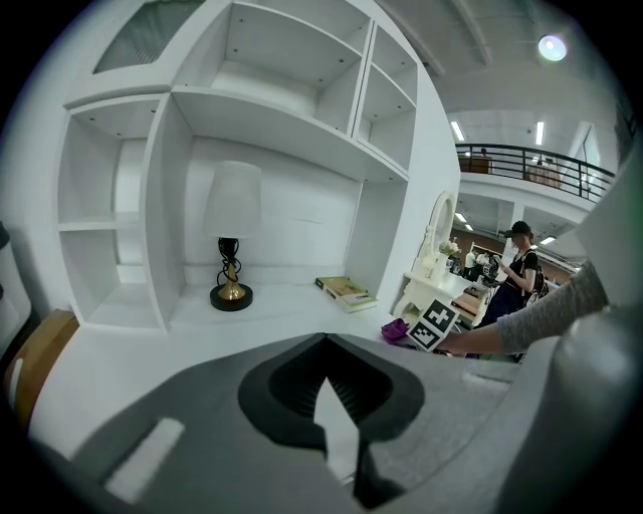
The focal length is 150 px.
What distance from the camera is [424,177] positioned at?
934mm

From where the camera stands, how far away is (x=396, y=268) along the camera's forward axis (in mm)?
1093

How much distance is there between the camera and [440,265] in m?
1.052

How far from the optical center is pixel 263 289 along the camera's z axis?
53.0 centimetres

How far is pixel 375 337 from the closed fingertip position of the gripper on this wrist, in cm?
38.8

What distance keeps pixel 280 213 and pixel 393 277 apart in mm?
958

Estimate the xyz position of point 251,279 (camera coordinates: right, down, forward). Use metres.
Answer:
(-0.273, 0.080, 0.540)

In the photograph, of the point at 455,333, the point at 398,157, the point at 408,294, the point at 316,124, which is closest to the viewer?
the point at 455,333

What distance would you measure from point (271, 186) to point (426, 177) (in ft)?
3.713

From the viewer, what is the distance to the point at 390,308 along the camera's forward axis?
4.208 ft

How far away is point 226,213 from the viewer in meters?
0.293

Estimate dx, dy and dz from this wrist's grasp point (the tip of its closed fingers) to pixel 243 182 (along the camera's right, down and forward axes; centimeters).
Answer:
(-18.8, -22.5, 18.7)

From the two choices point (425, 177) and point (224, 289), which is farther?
point (425, 177)

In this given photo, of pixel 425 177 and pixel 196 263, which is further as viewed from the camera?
pixel 425 177

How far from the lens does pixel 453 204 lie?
1.343 meters

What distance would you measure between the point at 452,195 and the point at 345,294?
1.617 meters

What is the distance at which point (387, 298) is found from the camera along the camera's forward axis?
1181 mm

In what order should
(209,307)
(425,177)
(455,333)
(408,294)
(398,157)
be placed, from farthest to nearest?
(408,294), (425,177), (398,157), (209,307), (455,333)

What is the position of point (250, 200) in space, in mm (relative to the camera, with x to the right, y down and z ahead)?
(-171, -136, 322)

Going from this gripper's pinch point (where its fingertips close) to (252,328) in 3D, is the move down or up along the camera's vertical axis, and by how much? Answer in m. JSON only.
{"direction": "down", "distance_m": 0.131}

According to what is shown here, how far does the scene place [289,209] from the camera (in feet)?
1.814

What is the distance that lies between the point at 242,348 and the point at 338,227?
1.934 feet

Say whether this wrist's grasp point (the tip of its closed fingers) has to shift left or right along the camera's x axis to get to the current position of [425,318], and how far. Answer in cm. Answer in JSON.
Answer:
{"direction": "right", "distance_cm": 18.5}

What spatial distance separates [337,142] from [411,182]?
0.331 meters

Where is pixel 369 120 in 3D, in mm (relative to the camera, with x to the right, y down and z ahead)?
(215, -657, 560)

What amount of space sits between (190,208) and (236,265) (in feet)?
0.821

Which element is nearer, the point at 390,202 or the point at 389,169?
the point at 389,169
